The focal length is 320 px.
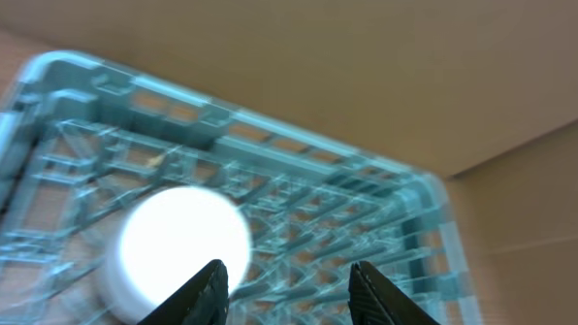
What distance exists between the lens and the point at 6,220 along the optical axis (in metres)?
0.251

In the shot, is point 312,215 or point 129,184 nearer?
point 129,184

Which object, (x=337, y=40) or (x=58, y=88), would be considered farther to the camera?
(x=337, y=40)

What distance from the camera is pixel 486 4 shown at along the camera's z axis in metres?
0.340

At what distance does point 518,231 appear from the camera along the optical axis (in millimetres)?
599

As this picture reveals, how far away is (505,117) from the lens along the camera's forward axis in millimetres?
523

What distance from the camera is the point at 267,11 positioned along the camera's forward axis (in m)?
0.328

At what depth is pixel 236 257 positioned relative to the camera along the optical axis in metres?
0.255

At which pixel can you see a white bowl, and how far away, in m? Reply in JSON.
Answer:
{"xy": [182, 245], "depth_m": 0.237}

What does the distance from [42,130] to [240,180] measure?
0.195 metres

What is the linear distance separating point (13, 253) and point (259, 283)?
215 millimetres

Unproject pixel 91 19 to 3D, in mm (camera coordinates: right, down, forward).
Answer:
(-205, -148, 323)

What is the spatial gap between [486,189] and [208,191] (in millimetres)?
628

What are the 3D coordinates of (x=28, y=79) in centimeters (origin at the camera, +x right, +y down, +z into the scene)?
(-19.0, -6.1, 22.7)

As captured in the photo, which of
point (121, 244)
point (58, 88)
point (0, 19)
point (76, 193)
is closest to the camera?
point (121, 244)

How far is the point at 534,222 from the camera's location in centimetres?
58.0

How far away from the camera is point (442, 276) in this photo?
0.410 metres

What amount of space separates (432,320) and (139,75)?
11.21 inches
